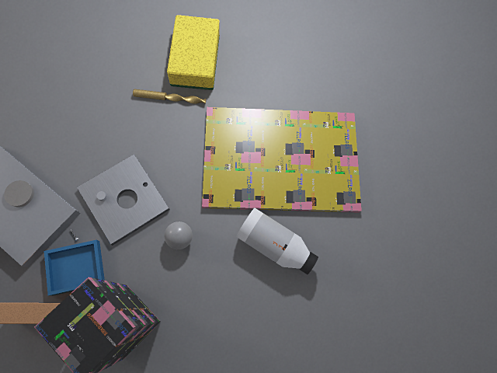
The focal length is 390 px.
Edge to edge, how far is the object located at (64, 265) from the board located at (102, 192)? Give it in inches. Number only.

0.5

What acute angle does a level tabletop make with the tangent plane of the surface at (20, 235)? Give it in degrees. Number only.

0

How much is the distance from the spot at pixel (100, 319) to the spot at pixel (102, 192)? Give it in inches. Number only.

9.3

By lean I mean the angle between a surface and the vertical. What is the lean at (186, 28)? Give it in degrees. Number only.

90

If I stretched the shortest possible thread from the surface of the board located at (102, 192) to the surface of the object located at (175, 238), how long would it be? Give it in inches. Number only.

1.0

